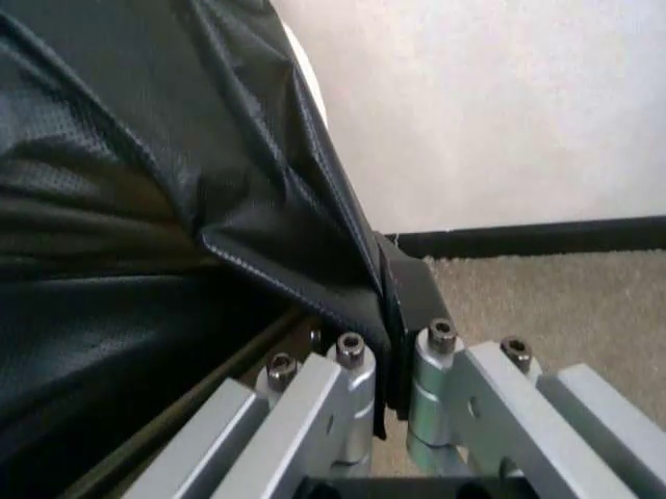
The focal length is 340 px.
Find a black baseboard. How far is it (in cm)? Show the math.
Location: (541, 236)
Edge pixels: (531, 224), (532, 254)
Size in pixels = √((532 − 531)² + (254 − 224)²) = 30 px
Actual size ≈ 4.2 cm
Distance from the camera = focal length × actual size / size in pixels = 340 × 4.2 / 30 = 47.6 cm
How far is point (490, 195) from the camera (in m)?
0.457
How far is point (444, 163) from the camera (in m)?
0.429
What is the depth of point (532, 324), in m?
0.472
